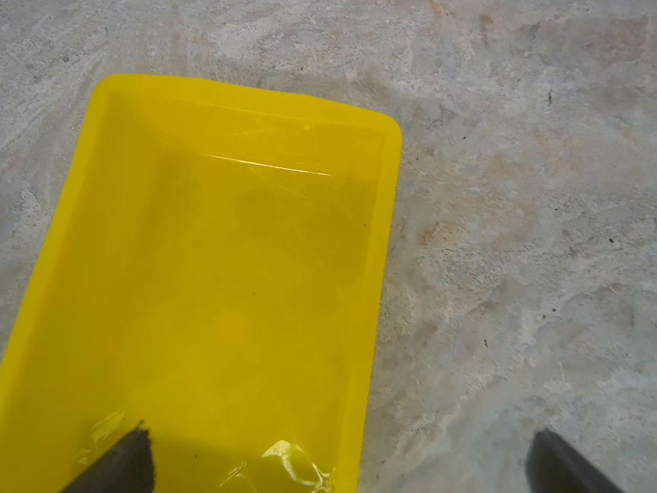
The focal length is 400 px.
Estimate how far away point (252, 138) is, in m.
0.257
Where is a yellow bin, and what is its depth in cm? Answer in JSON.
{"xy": [222, 270], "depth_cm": 27.5}
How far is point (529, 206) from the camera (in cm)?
29.0
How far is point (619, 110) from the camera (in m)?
0.310
